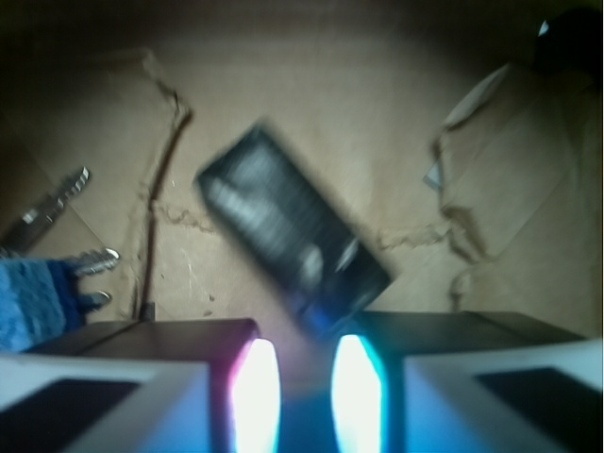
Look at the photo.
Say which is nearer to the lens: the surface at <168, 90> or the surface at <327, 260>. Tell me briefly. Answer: The surface at <327, 260>.
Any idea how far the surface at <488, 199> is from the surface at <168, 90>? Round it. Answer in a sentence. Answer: It comes to 12 cm.
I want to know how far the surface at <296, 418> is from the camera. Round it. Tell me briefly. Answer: Roughly 9 cm.
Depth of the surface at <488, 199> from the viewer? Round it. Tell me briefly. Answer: Approximately 11 cm.
